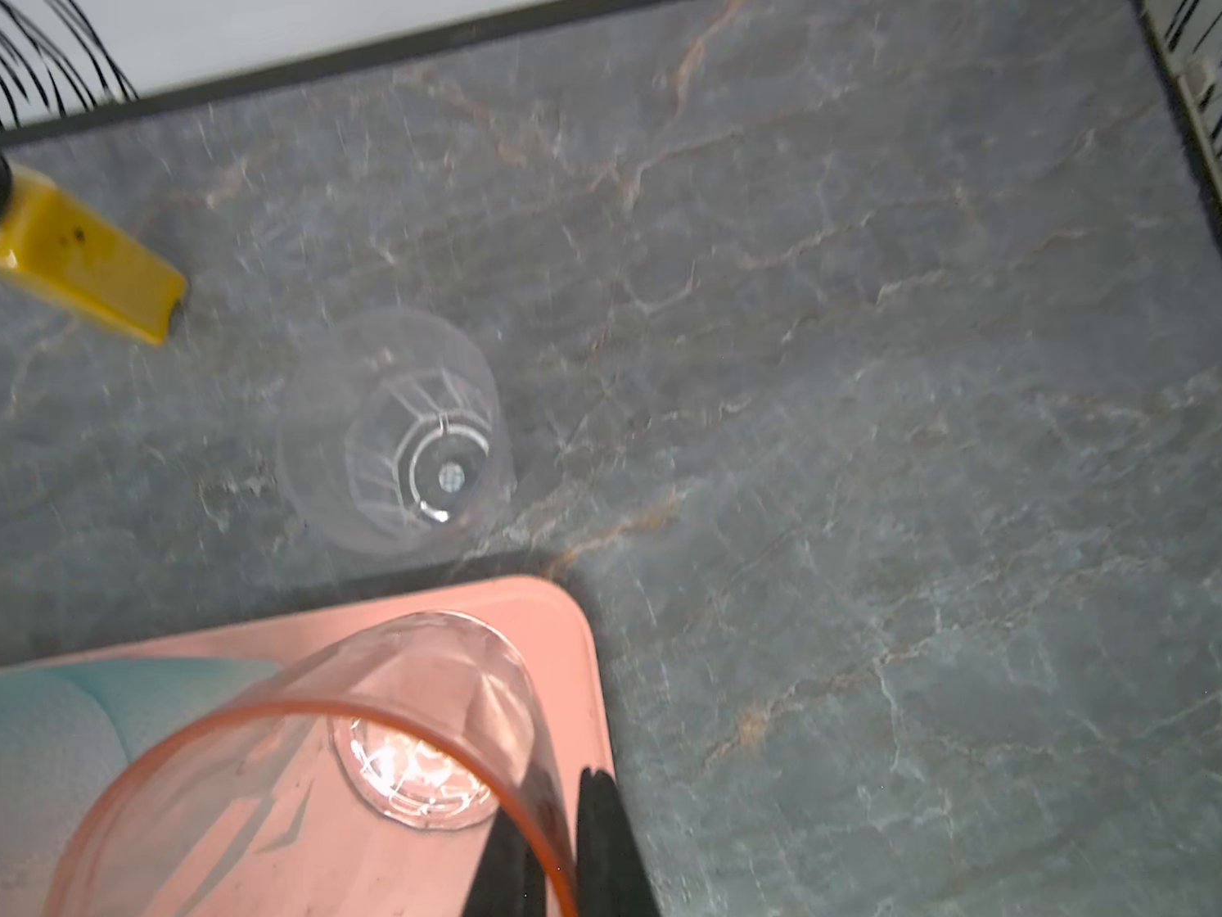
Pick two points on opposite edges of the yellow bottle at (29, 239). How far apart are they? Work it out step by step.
True size ≈ 4.3 cm
Edge pixels: (8, 279), (58, 187)
Size in the image = sqrt((58 - 8)^2 + (279 - 187)^2) = 105 px
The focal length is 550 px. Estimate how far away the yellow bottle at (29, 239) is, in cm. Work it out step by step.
Depth = focal length * true size / size in the image = 550 * 4.3 / 105 = 22.5 cm
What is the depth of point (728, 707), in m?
0.25
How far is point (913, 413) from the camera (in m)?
0.27
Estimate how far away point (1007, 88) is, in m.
0.28
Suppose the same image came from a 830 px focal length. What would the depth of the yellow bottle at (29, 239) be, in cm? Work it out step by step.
Depth = focal length * true size / size in the image = 830 * 4.3 / 105 = 34.0 cm
